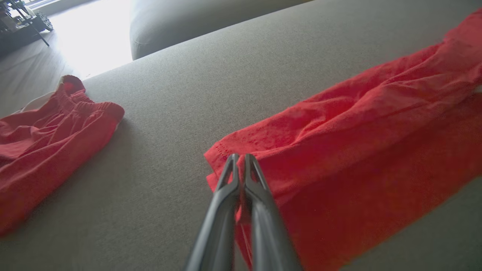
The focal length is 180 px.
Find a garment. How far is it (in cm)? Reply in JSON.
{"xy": [367, 153], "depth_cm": 13.9}
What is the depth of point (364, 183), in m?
0.144
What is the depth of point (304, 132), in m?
0.158
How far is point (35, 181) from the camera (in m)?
0.163
